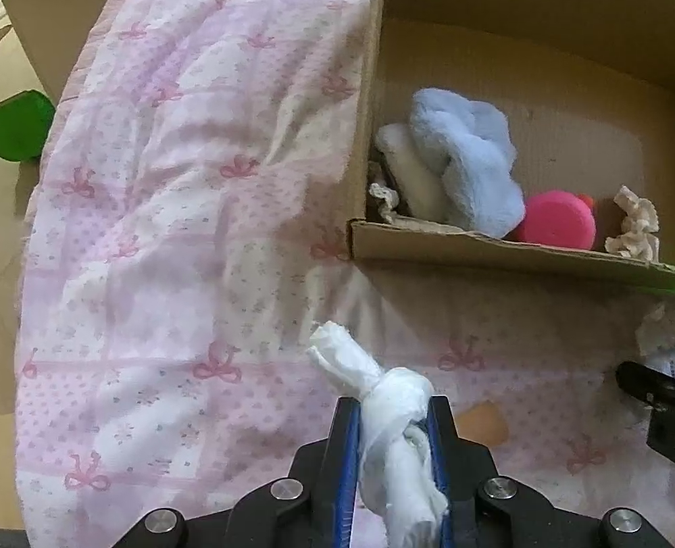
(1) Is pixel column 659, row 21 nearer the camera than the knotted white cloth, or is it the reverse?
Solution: knotted white cloth
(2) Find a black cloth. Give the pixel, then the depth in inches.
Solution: No black cloth in this image.
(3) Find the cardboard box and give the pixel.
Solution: column 504, row 245
